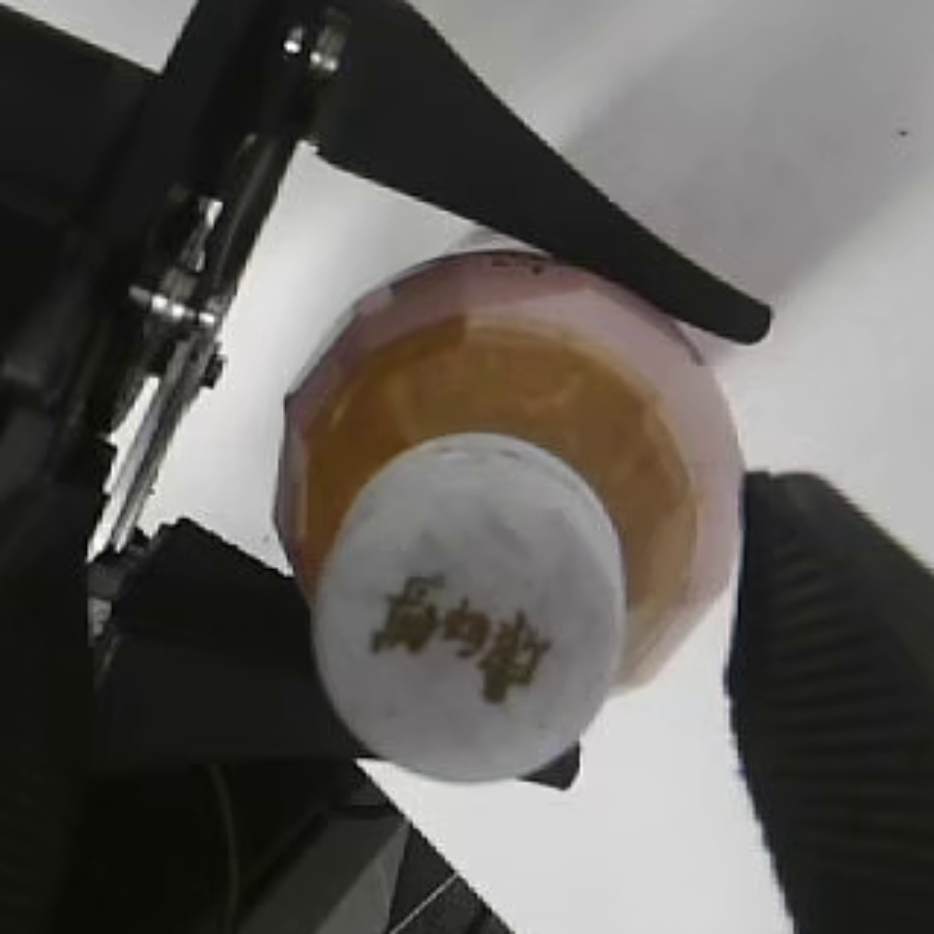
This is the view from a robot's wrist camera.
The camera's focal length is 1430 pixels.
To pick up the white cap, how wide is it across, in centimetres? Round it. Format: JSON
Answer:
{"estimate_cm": 3}
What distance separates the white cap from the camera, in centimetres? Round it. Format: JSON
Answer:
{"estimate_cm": 13}
